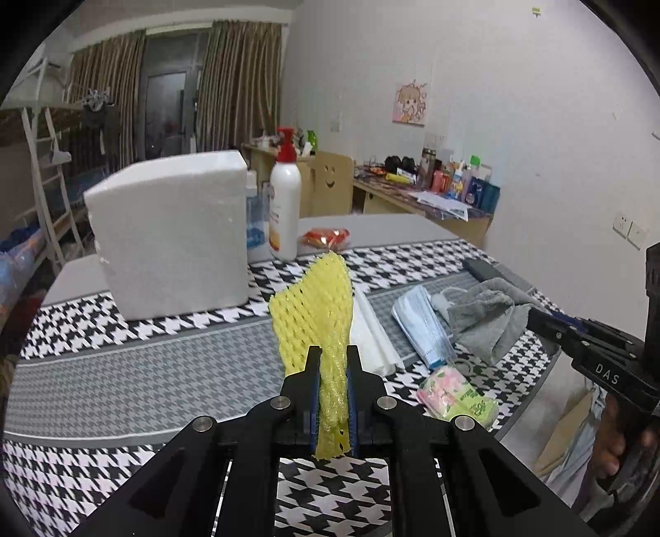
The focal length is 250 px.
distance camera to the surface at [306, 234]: 43.5 cm
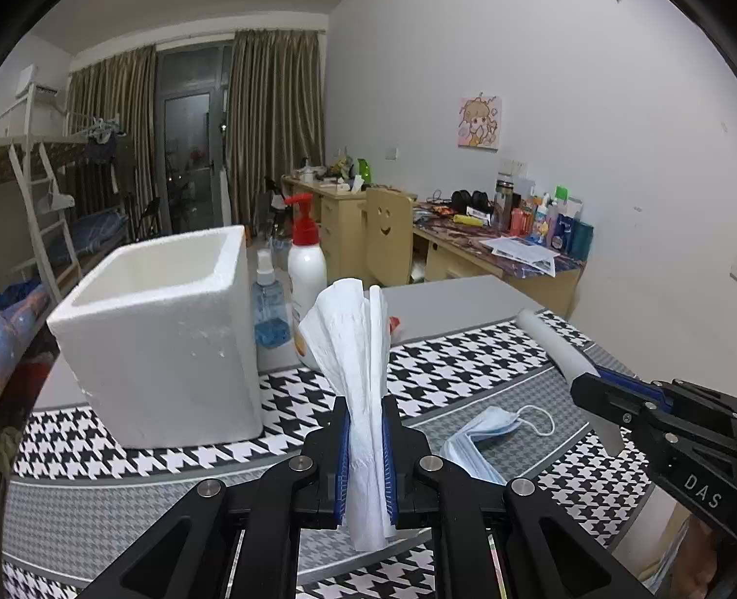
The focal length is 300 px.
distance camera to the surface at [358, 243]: 188.0 cm
